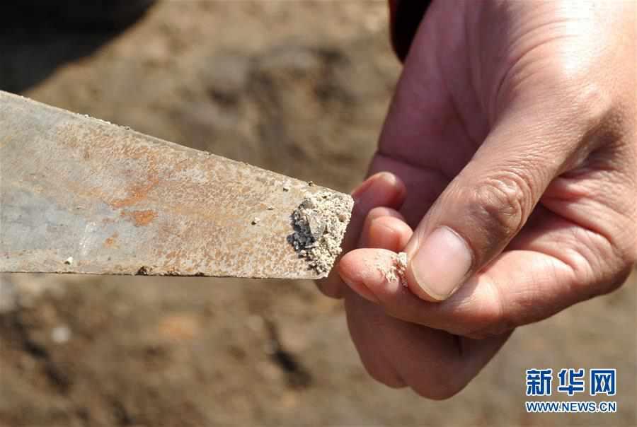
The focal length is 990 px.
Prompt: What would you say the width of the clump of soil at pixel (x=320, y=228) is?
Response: I'd estimate 13 mm.

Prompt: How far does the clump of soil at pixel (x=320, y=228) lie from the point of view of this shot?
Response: It's 238 mm away.

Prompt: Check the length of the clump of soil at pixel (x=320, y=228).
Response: It comes to about 19 mm.

